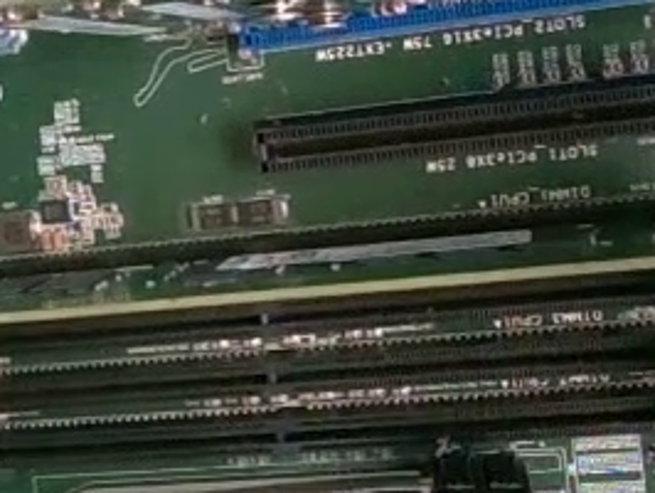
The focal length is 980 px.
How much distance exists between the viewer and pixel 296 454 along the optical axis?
0.583ft

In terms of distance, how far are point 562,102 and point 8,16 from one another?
0.272ft

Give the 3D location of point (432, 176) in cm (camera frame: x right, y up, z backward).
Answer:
(1.8, 1.2, -16.4)

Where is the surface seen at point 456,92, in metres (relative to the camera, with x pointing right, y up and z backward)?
(0.022, 0.026, -0.162)

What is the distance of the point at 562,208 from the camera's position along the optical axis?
160mm

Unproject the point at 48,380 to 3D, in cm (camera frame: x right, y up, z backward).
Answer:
(-5.0, -2.4, -18.4)

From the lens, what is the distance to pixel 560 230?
148mm

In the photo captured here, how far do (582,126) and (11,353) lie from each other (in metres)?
0.109

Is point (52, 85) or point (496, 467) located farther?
point (52, 85)

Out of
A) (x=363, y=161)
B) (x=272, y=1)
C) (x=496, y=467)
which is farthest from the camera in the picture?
(x=363, y=161)

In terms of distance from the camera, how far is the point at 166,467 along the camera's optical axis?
0.185 metres

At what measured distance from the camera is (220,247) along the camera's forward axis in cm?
17.3

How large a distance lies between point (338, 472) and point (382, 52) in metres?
0.074

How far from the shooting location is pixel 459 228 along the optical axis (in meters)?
0.161

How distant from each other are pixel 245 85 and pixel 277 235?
27mm

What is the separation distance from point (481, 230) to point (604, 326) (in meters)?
0.026

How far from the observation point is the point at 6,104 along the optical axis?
0.181m

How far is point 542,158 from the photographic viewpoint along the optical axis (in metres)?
0.159

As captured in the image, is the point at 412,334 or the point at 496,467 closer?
the point at 496,467

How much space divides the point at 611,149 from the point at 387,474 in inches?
2.68

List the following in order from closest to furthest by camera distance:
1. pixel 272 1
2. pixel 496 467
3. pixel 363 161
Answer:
pixel 272 1
pixel 496 467
pixel 363 161

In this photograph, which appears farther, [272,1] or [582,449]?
[582,449]

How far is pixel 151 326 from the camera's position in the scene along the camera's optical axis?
177mm
